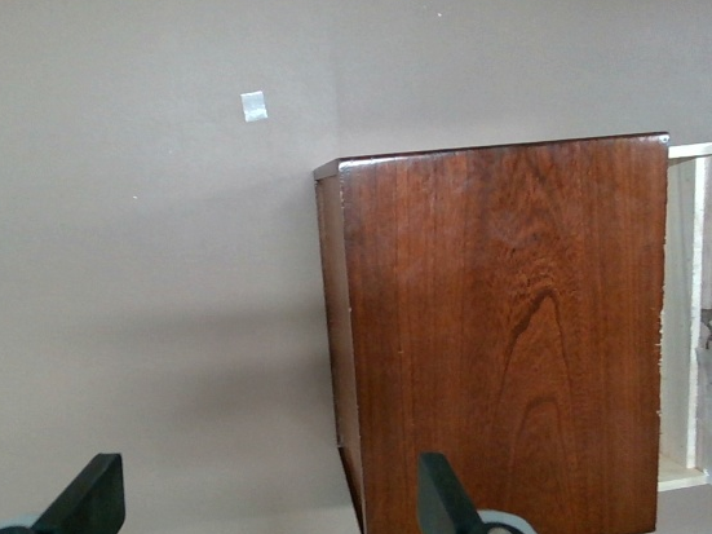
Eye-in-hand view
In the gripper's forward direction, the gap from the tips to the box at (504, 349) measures two hundred thirty millimetres.
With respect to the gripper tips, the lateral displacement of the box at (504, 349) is one hundred seventy millimetres to the right.
